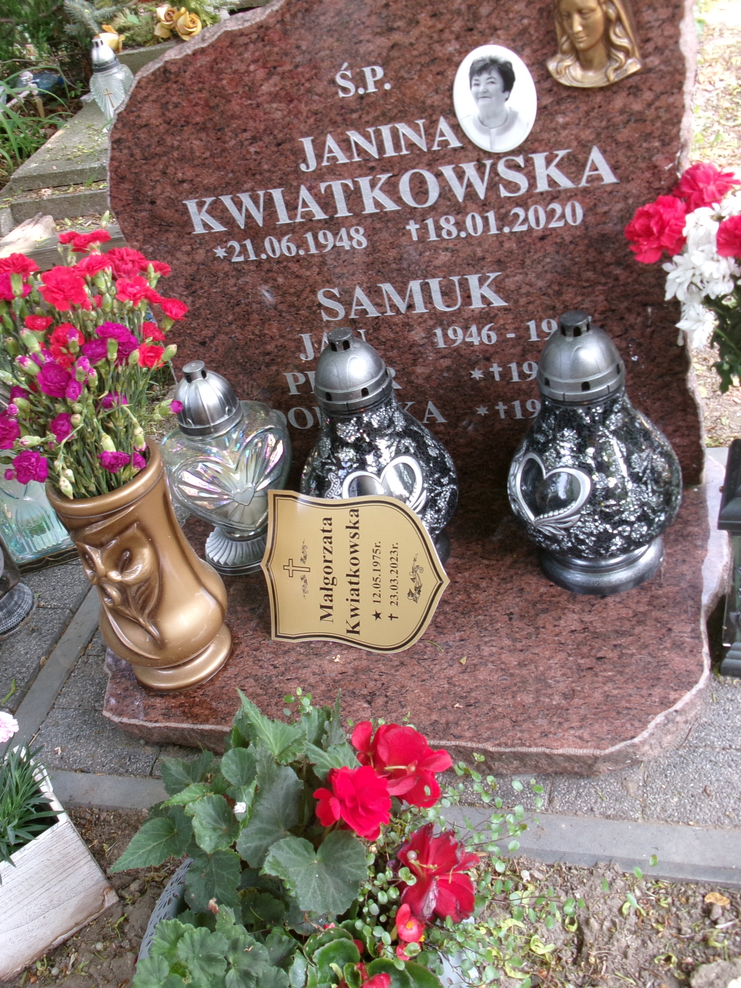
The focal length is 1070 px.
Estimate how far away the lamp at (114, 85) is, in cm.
327.4
